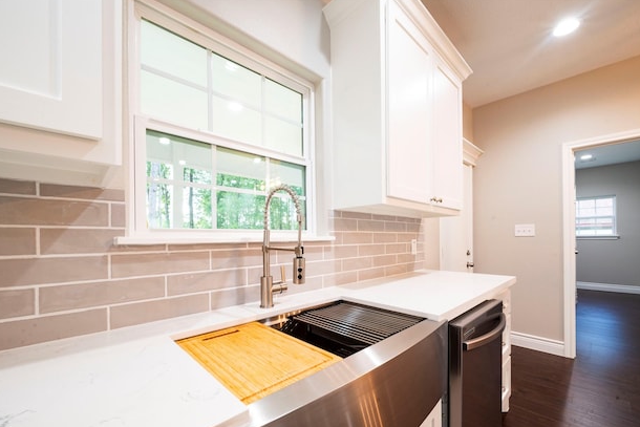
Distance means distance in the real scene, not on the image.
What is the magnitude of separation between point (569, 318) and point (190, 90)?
11.8 feet

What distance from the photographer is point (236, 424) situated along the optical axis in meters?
0.41

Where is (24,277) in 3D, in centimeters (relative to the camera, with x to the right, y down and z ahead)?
(-77, 17, 67)

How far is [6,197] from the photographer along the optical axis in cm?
65

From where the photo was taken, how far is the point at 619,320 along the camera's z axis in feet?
11.7

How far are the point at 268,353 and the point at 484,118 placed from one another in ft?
11.8

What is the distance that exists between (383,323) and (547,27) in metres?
2.50

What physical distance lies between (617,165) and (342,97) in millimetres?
6988

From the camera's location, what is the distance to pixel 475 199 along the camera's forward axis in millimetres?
3262

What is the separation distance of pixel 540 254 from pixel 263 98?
10.2ft

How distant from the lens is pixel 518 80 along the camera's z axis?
8.91 ft

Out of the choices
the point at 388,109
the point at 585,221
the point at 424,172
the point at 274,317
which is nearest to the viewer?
the point at 274,317

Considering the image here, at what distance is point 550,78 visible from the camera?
2.69 metres

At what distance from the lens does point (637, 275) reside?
5153mm

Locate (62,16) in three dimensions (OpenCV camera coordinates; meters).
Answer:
(-0.46, -0.35, 0.47)

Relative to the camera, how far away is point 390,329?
89 cm

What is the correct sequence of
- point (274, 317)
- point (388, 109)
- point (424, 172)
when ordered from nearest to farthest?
point (274, 317)
point (388, 109)
point (424, 172)

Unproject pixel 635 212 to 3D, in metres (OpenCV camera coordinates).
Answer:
(6.01, -0.01, 5.22)

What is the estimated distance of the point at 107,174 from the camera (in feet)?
2.18

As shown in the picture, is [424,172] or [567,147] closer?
[424,172]

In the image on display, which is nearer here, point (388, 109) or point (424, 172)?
point (388, 109)

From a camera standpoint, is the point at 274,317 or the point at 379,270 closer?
the point at 274,317

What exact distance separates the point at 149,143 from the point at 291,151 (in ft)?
2.34
